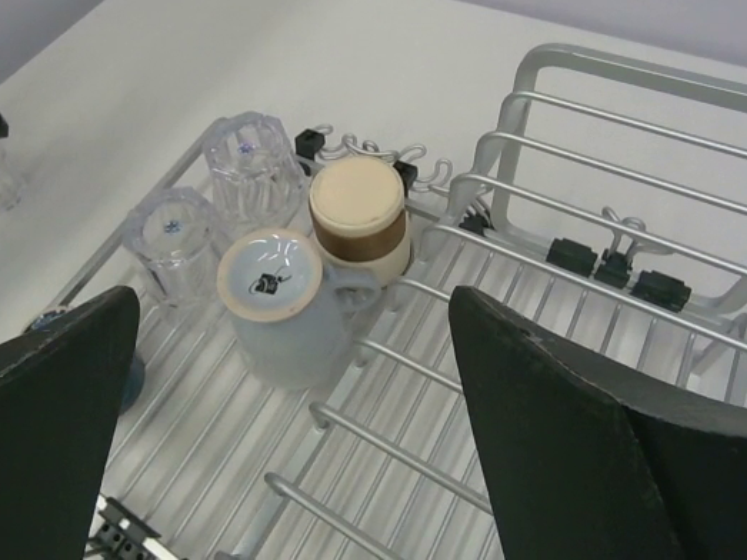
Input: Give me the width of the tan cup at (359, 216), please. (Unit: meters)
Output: ~0.063 m
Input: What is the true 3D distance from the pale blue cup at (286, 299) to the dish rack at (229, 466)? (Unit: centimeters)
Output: ~16.2 cm
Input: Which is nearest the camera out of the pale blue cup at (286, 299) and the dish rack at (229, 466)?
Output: the pale blue cup
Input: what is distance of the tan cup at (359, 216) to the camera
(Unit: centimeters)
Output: ~37.1 cm
